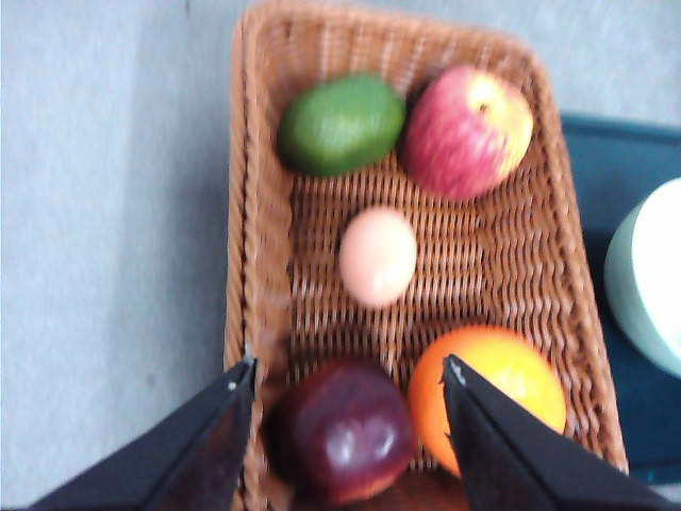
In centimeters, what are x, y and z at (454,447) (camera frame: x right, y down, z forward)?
(2.4, 4.5, 11.4)

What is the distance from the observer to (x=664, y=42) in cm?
45.7

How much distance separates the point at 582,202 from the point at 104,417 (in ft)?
1.14

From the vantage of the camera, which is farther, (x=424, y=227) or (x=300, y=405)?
(x=424, y=227)

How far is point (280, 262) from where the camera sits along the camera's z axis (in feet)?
0.88

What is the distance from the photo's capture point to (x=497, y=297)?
310 mm

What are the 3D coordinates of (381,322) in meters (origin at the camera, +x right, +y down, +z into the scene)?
(0.016, 0.041, 0.292)

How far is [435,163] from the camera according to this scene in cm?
28.0

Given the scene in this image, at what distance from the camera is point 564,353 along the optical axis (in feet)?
0.89

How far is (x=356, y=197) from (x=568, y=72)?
23.4 cm

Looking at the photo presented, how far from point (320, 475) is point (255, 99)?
184 mm

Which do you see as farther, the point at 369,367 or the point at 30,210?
the point at 30,210

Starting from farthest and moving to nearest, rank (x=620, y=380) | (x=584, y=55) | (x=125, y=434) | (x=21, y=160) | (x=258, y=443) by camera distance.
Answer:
(x=584, y=55) → (x=620, y=380) → (x=21, y=160) → (x=125, y=434) → (x=258, y=443)

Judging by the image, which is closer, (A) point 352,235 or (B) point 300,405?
(B) point 300,405

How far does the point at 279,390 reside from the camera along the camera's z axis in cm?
24.8

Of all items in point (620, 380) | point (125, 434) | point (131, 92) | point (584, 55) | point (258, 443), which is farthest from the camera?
point (584, 55)

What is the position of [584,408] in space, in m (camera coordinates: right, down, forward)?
(0.124, 0.083, 0.261)

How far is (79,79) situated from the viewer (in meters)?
0.30

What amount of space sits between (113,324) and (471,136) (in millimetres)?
219

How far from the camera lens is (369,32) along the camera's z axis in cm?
29.2

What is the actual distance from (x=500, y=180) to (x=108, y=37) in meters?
0.27

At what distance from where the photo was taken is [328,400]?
21.5 cm

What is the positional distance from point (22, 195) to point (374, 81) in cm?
20.6
